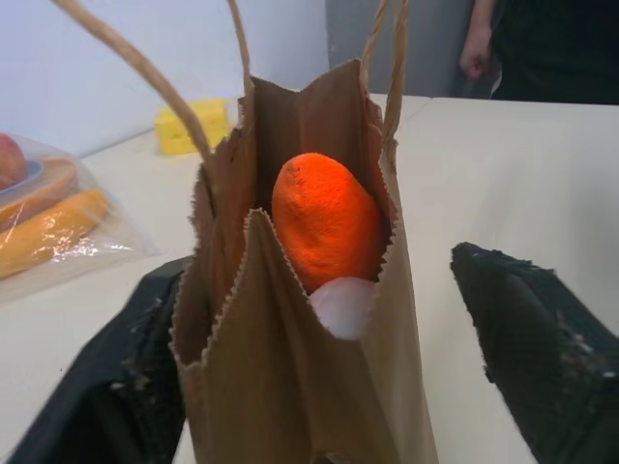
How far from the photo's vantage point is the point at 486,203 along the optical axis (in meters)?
0.358

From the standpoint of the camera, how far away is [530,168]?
40.9 cm

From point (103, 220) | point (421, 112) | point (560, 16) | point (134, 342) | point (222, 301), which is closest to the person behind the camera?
point (134, 342)

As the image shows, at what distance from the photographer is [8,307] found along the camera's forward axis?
0.985 feet

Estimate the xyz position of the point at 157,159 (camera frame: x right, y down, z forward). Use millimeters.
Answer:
(-224, -109, 548)

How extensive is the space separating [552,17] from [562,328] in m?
1.067

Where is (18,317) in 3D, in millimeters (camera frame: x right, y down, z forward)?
(-227, 65, 290)

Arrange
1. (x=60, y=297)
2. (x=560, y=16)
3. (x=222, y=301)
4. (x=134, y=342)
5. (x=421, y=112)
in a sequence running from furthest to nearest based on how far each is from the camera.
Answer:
(x=560, y=16) → (x=421, y=112) → (x=60, y=297) → (x=222, y=301) → (x=134, y=342)

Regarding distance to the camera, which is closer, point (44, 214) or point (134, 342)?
point (134, 342)

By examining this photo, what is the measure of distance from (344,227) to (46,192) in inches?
14.39

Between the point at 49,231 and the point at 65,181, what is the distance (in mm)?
66

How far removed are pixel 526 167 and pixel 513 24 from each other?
672 mm

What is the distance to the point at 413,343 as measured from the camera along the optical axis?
0.085 meters

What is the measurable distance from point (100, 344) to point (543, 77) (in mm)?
1069

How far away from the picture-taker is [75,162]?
43.0 centimetres

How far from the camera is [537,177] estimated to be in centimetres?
39.1

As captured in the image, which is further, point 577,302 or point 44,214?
point 44,214

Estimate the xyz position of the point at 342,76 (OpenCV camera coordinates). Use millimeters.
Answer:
(11, -54, 131)

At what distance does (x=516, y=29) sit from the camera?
876 mm

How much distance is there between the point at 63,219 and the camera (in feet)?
1.163

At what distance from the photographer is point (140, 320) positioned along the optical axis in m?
0.064

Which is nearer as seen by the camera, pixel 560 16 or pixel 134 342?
pixel 134 342

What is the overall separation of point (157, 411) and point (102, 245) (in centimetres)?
34.8
